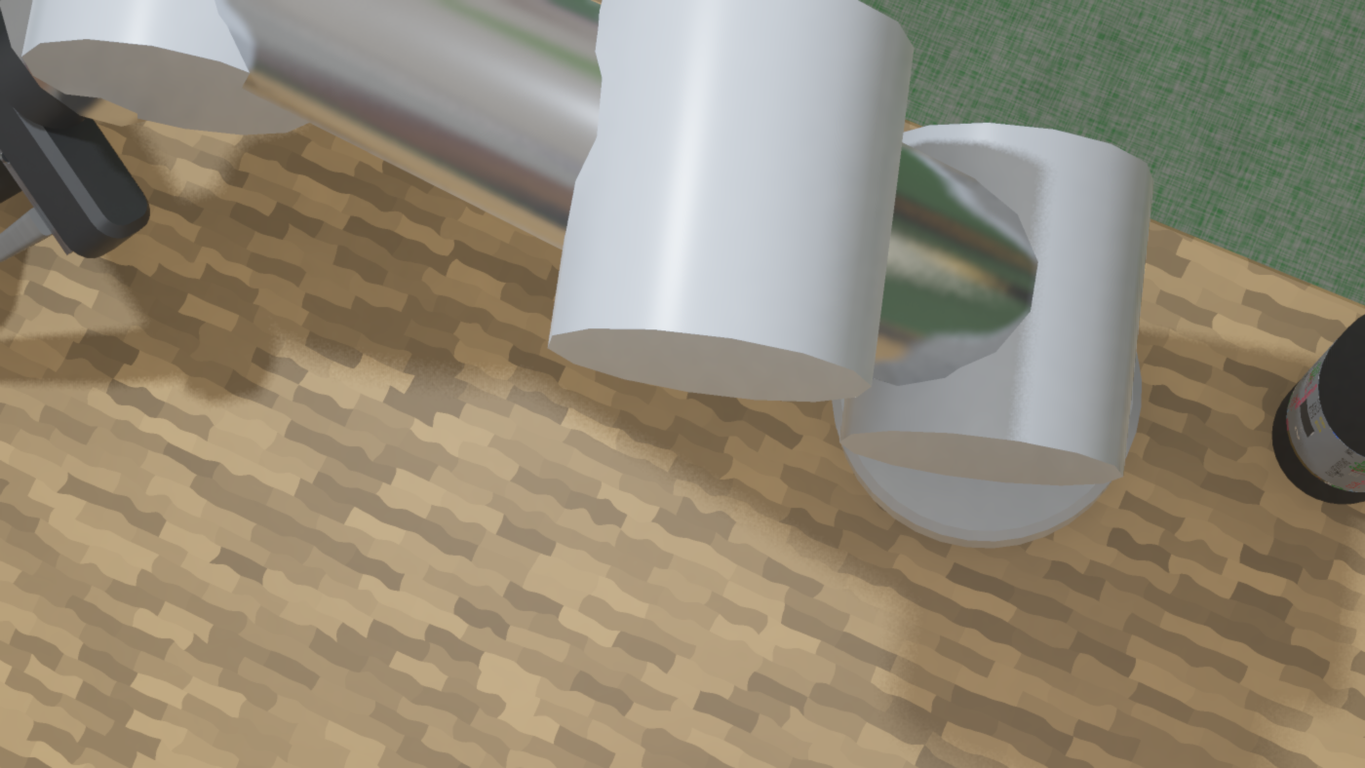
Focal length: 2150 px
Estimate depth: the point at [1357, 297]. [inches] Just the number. 67.6
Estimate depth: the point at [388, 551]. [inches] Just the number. 39.0
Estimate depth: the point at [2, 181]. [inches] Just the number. 39.0
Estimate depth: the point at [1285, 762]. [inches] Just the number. 36.6
